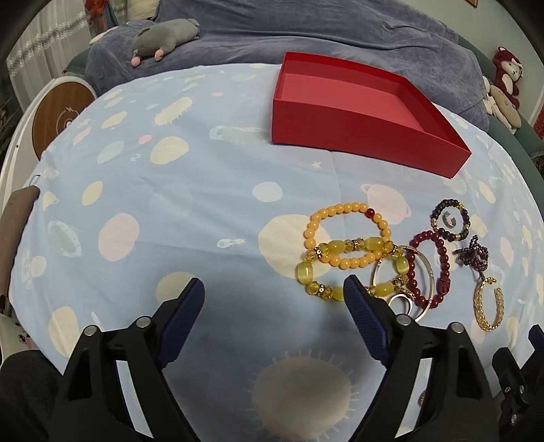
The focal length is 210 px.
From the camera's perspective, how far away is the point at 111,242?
5.43 inches

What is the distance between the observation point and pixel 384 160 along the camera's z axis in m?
0.197

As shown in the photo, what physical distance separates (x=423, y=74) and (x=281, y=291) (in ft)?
3.882

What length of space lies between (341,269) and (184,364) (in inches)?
4.79

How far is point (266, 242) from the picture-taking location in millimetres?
144

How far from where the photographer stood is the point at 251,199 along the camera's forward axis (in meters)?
0.163

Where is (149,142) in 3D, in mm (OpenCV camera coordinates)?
(-146, -92, 204)

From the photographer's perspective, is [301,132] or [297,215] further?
[301,132]

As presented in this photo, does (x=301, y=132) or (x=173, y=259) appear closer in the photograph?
(x=173, y=259)

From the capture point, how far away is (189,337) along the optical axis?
108 mm

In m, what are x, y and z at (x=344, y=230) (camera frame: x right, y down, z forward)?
(0.055, 0.007, 0.151)

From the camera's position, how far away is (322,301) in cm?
12.4

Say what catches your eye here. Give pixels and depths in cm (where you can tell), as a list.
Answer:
- yellow bead bracelets (347,252)
- blue patterned cloth (170,204): 15.9 cm

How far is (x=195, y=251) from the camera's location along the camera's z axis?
5.47 inches

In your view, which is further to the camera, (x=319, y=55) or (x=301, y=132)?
(x=319, y=55)

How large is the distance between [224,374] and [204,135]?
219mm

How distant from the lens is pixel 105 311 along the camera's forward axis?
0.352ft

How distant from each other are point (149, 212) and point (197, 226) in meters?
0.049
